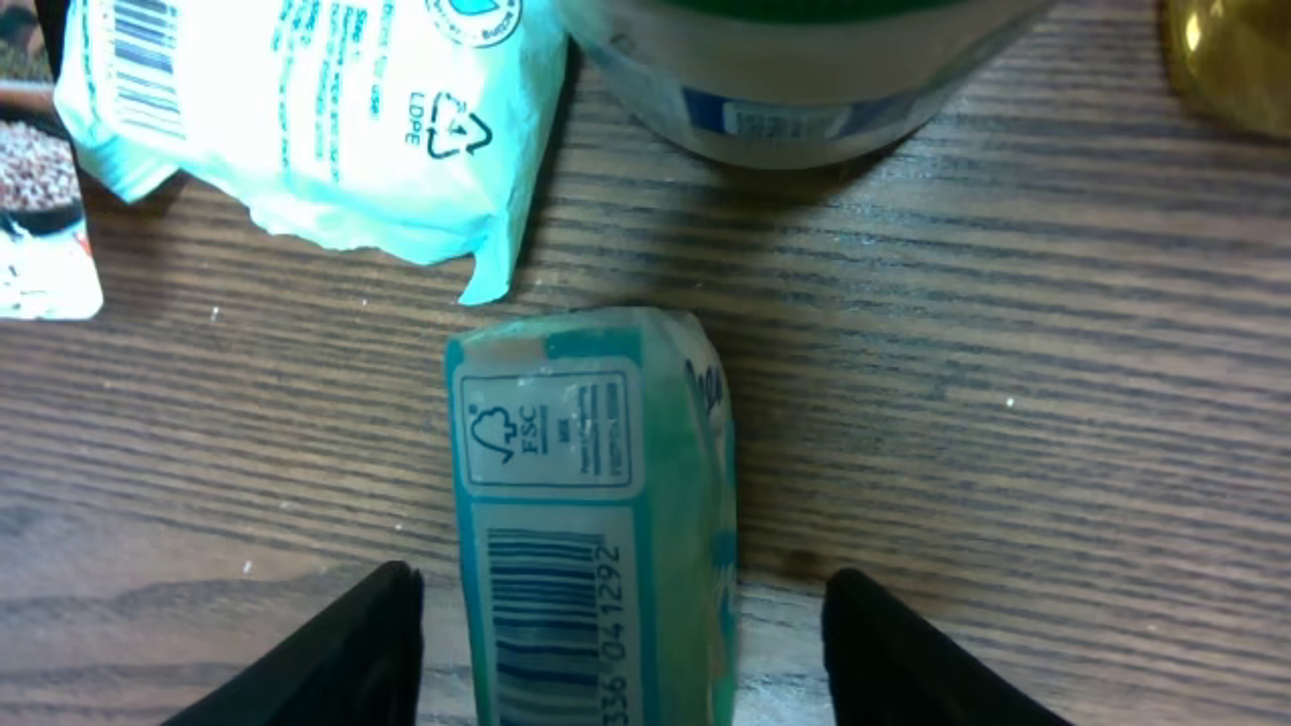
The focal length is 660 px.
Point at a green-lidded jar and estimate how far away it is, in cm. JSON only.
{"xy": [781, 83], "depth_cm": 5.9}
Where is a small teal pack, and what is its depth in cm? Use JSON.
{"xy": [590, 396], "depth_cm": 6.1}
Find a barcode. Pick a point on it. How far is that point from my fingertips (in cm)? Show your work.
Where the fingertips would meet: pixel (638, 600), depth ≈ 9.5 cm
Barcode: pixel (539, 561), depth ≈ 6.4 cm
Forward = object depth - fingertip depth = 6.4 - 9.5 = -3.1 cm
Right of the fingertips ≈ -1.0 cm
Down from the fingertips ≈ -1.5 cm
Straight-line distance = √(forward² + right² + down²) = √((-3.1)² + (-1.0)² + (-1.5)²) = 3.6 cm
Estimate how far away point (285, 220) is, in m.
0.111
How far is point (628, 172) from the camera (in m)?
0.111
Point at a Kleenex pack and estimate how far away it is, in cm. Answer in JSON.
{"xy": [351, 109], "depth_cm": 9.3}
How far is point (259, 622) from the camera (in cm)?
13.0
